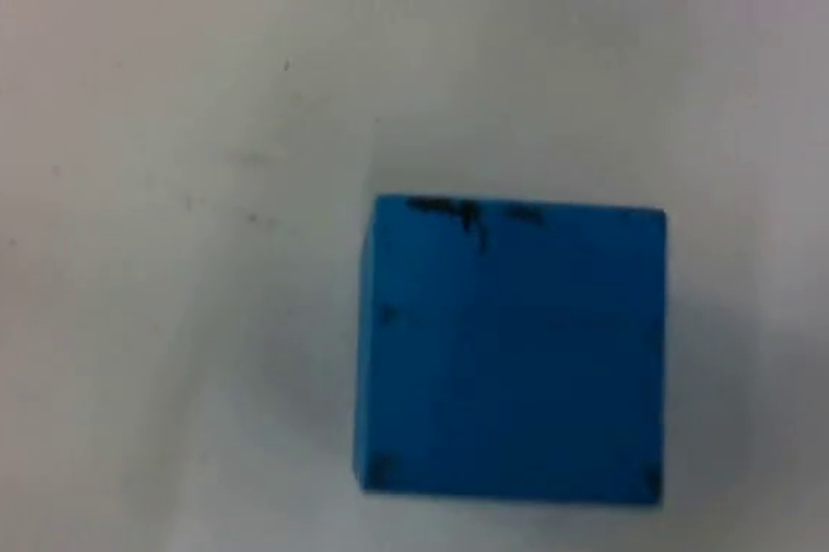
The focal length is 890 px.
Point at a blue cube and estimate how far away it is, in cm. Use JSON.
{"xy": [513, 352], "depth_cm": 14.9}
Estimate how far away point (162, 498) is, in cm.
20.0
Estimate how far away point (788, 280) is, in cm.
21.0
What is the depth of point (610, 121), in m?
0.211
